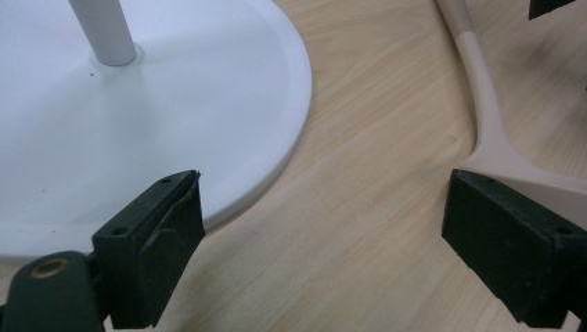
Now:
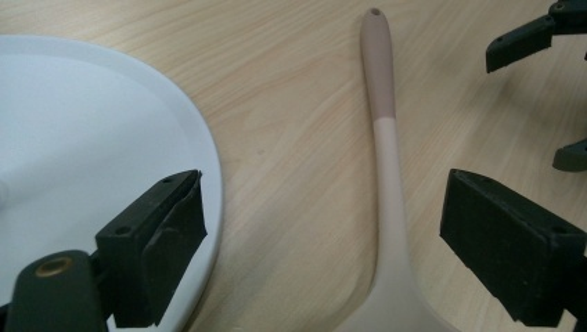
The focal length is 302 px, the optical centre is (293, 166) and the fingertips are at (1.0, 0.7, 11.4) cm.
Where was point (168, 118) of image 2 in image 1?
[267, 27]
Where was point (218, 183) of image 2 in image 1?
[308, 84]
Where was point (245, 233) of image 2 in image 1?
[326, 124]
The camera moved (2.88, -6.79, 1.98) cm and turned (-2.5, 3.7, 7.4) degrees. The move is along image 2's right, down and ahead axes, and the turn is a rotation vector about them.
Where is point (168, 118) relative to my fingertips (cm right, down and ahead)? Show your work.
In image 1: (267, 27)
Lens distortion: small
With the camera's turn undone = (267, 27) rotated by (2.5, -3.7, -7.4) degrees = (227, 15)
Parallax in y = 15 - 118 = -103 px
Pixels from centre = 15 - 166 = -151 px
Depth = (focal length * move down - pixels from centre * move ahead) / parallax = (302 * (-6.79) - (-151) * 1.98) / (-103) = (-2050.58 - (-298.98)) / (-103) = -1751.6 / (-103) = 17.0 cm
Right of the camera = (x - centre x) * depth / focal length = (168 - 293) * 17.0 / 302 = -7.0 cm
Down from the camera = (y - centre y) * depth / focal length = (118 - 166) * 17.0 / 302 = -2.7 cm
From the fingertips = (right, down, depth) - fingertips = (-7.0, -2.7, 17.0) - (1.0, 0.7, 11.4) = (-8.0, -3.4, 5.6) cm
Would closing now pinch that exact spot? no
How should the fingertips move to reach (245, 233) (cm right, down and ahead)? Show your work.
In image 1: (326, 124)
Lens distortion: small
With the camera's turn undone = (326, 124) rotated by (2.5, -3.7, -7.4) degrees = (300, 108)
Parallax in y = 108 - 233 = -125 px
Pixels from centre = 108 - 166 = -58 px
Depth = (focal length * move down - pixels from centre * move ahead) / parallax = (302 * (-6.79) - (-58) * 1.98) / (-125) = (-2050.58 - (-114.84)) / (-125) = -1935.74 / (-125) = 15.5 cm
Right of the camera = (x - centre x) * depth / focal length = (245 - 293) * 15.5 / 302 = -2.5 cm
Down from the camera = (y - centre y) * depth / focal length = (233 - 166) * 15.5 / 302 = 3.4 cm
From the fingertips = (right, down, depth) - fingertips = (-2.5, 3.4, 15.5) - (1.0, 0.7, 11.4) = (-3.5, 2.7, 4.1) cm
Would closing now pinch that exact spot? no
